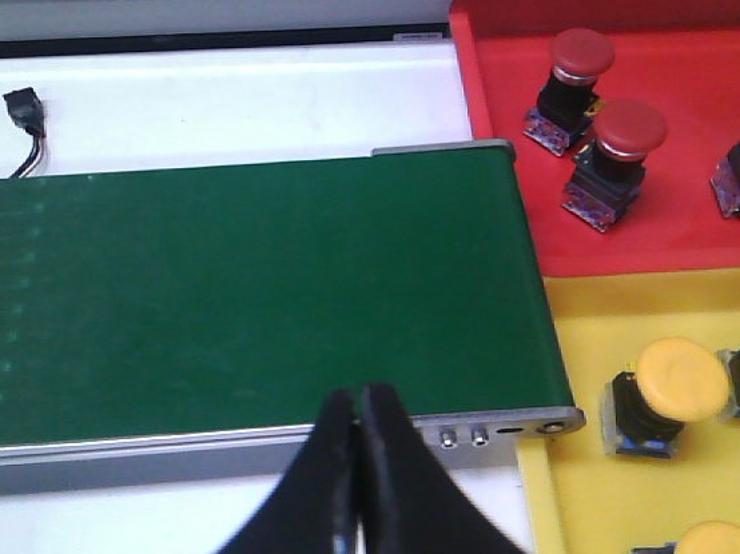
- alignment offset from the tool axis to the red cap located at (x=583, y=54) (centimeters; positive means right and up): 12.8, 4.8
- sideways alignment to the small black connector located at (x=26, y=108) (centimeters; positive means right): -23.5
- fingertip-to-yellow tray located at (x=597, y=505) lateral offset (centimeters; use signs: + is right): 11.5
- approach-axis distance from fingertips to the red cap located at (x=583, y=54) (centimeters): 30.8
- sensor-to-yellow tray distance (centimeters): 32.5
